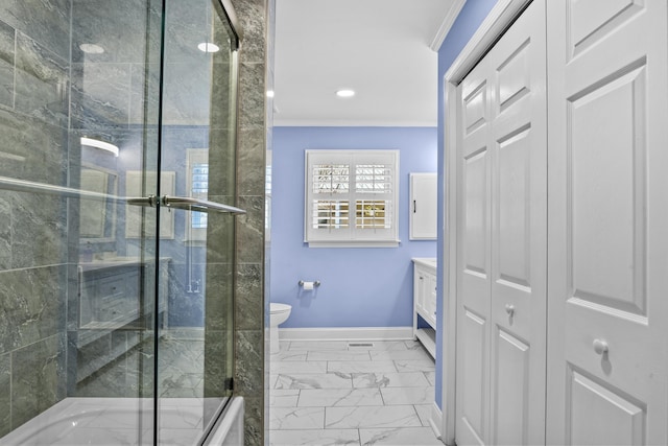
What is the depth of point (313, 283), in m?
4.219
